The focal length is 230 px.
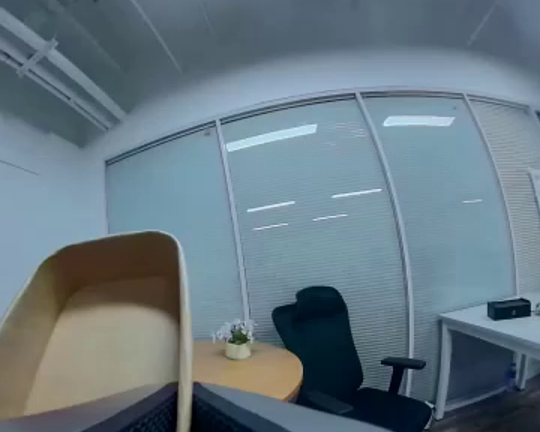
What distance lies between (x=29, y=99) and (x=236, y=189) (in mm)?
1832

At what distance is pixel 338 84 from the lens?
70.82 inches

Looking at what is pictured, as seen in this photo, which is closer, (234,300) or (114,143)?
(234,300)

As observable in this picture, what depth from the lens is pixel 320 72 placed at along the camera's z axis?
1.82 meters

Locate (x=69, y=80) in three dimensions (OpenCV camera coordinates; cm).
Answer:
(-129.8, -109.3, 115.3)

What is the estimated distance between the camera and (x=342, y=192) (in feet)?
5.28

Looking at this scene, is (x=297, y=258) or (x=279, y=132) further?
(x=279, y=132)

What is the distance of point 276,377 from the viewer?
2.442ft

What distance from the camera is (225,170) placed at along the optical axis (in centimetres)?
163.3

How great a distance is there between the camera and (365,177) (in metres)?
1.64

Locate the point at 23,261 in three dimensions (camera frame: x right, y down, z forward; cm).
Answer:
(-144.3, 19.7, 81.0)

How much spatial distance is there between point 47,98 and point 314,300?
102.09 inches

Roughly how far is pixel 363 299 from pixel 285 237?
25.50 inches

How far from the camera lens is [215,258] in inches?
58.63

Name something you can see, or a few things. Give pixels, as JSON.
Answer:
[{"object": "container", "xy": [87, 341]}]

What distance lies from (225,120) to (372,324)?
1759 mm

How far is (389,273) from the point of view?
1495 mm
